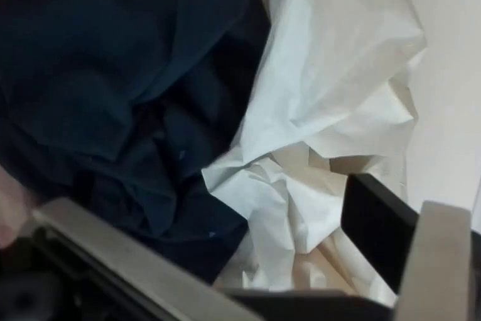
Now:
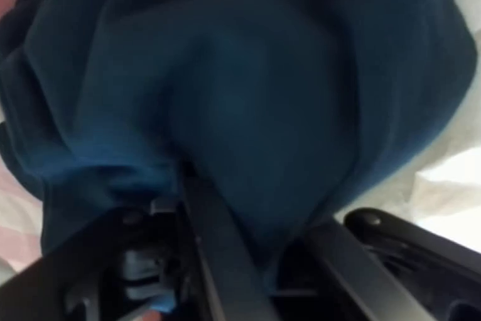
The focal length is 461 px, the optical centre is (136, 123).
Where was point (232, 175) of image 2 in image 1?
moved
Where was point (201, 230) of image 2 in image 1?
on the gripper
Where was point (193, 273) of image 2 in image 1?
on the gripper
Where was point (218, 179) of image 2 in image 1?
moved
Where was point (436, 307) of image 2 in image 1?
on the gripper
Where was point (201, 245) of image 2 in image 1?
on the gripper
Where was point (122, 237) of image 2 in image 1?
on the gripper
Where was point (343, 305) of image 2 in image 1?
on the gripper
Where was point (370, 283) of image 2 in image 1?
on the gripper
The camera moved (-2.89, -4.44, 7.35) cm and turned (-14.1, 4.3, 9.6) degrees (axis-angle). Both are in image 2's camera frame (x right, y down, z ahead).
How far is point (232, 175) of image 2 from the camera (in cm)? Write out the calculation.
Match in image 1: it moved, so can't triangulate
Depth ≈ 11.3 cm
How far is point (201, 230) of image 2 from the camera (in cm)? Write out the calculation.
Match in image 1: it moves with the camera, so can't triangulate
Depth ≈ 10.1 cm
